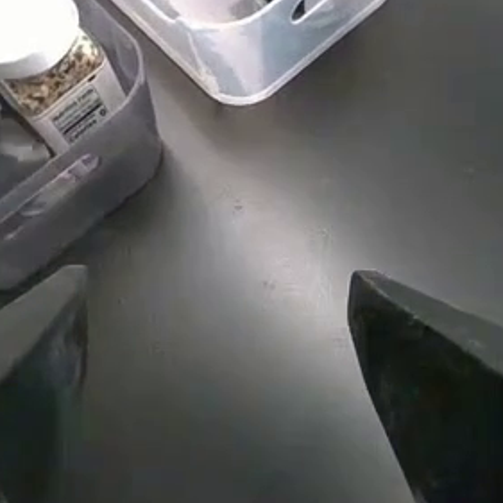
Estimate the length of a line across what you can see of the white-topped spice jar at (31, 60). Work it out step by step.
Real size ≈ 3.8 cm
Endpoints: (4, 85), (78, 18)
Apparent size = √((78 - 4)² + (85 - 18)²) = 100 px
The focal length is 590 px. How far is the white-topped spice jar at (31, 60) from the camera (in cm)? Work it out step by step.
Depth = focal length × real size / apparent size = 590 × 3.8 / 100 = 22.4 cm
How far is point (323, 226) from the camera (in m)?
0.284
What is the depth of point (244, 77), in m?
0.288
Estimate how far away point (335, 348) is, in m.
0.262
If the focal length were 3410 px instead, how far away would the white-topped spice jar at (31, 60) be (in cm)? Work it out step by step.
Depth = focal length × real size / apparent size = 3410 × 3.8 / 100 = 129.6 cm
